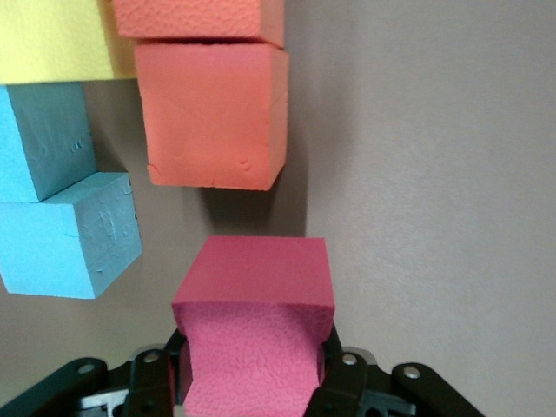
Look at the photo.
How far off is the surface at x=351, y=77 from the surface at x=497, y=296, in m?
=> roughly 0.171m
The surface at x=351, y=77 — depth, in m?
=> roughly 0.184m
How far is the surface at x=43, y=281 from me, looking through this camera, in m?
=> roughly 0.196m
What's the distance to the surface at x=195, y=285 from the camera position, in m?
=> roughly 0.133m
